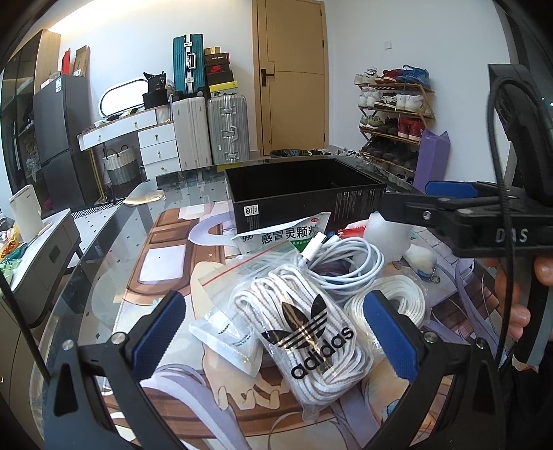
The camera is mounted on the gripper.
the surface at (x=127, y=231) observed depth (m):
0.293
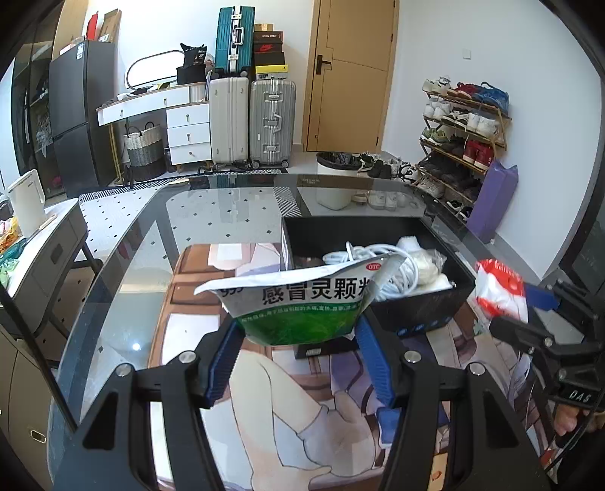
the surface at (x=123, y=266) observed depth (m):
0.254
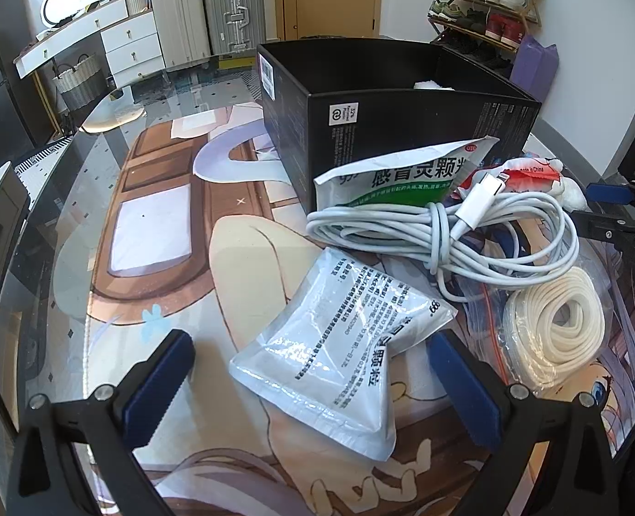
the surface at (x=125, y=399) observed depth (m):
0.059
